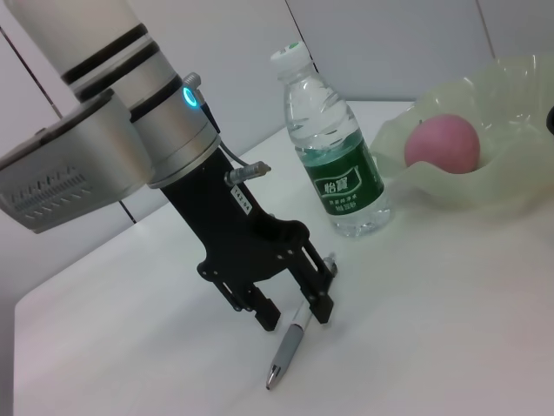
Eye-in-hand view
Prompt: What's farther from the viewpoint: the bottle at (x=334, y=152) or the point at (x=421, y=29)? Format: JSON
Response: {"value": "point at (x=421, y=29)"}

